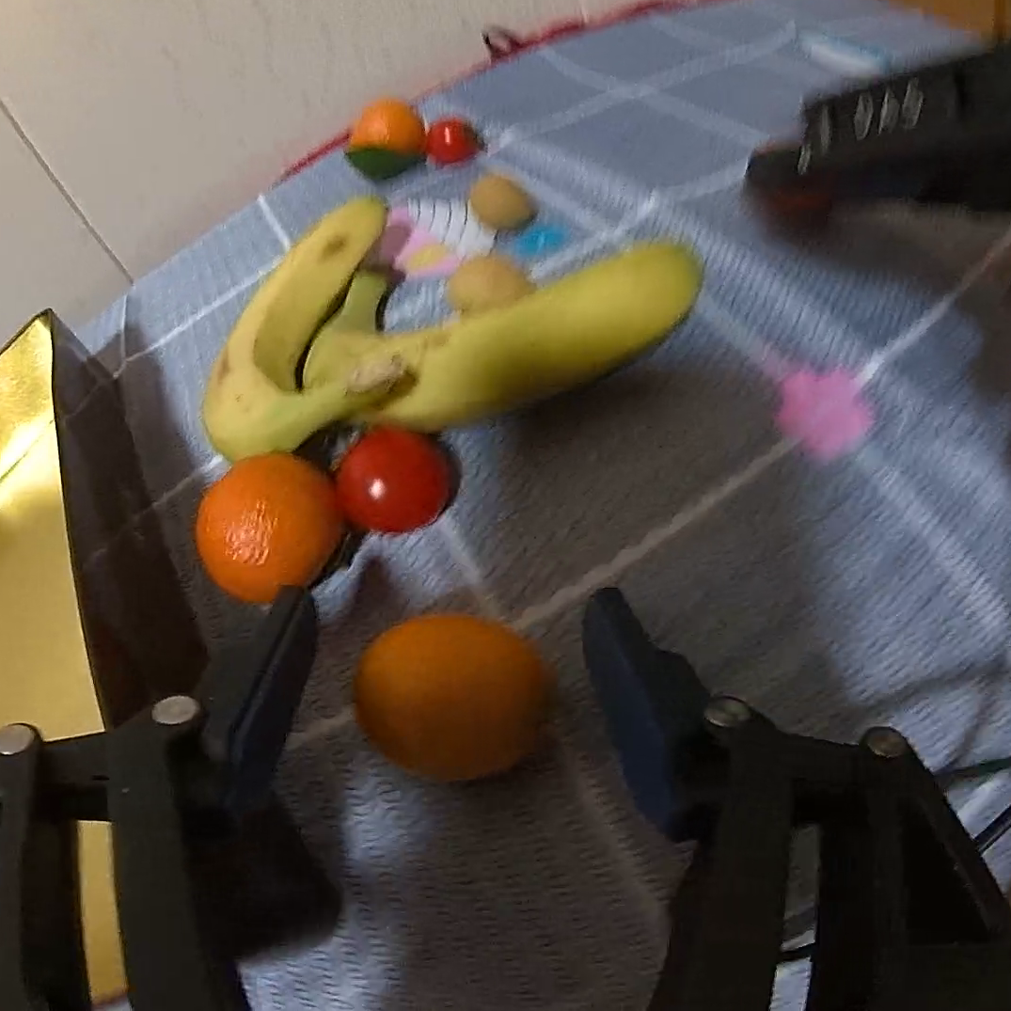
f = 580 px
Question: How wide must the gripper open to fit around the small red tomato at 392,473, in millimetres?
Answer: The small red tomato at 392,473: about 30 millimetres.

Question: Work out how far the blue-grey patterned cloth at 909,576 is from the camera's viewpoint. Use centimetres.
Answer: It's about 10.6 centimetres away.

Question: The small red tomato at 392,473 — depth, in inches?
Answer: It's 5.8 inches away.

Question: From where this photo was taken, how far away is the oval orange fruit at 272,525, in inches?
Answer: I'd say 5.3 inches.

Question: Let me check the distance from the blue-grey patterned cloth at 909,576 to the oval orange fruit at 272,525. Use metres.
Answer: Close to 0.159 metres.

